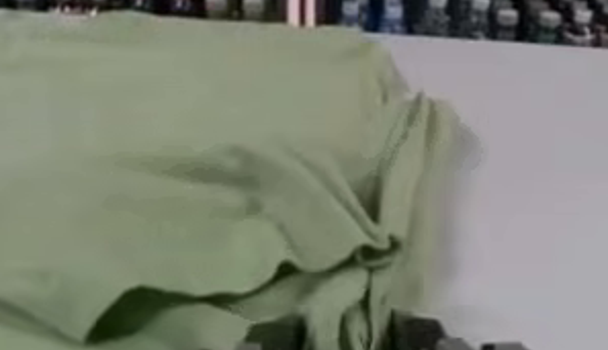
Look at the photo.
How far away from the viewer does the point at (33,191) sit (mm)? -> 299 mm
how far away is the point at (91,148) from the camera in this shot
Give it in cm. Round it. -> 33 cm
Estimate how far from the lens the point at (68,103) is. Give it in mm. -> 380 mm
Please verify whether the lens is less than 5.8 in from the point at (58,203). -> no
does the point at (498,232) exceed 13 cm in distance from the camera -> yes
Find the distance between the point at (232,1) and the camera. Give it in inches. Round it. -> 54 in
